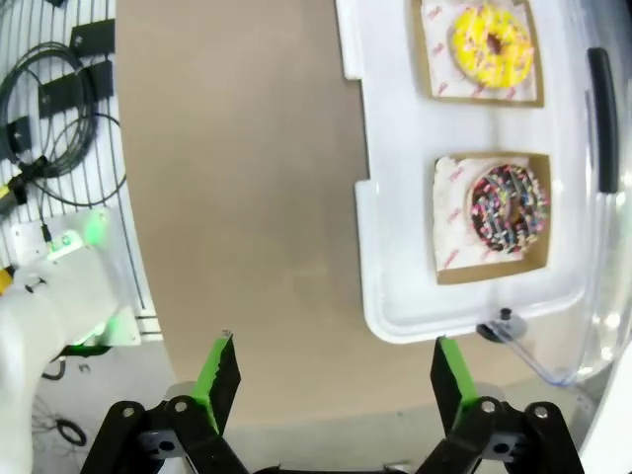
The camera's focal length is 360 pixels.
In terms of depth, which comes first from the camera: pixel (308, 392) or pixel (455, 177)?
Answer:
Pixel (455, 177) is the nearer one.
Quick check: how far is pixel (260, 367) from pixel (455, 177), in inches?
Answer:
Roughly 12.3 in in a straight line.
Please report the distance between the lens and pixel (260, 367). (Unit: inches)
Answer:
Estimated at 16.2 in.
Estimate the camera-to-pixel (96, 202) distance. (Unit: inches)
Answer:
19.3 in, roughly.
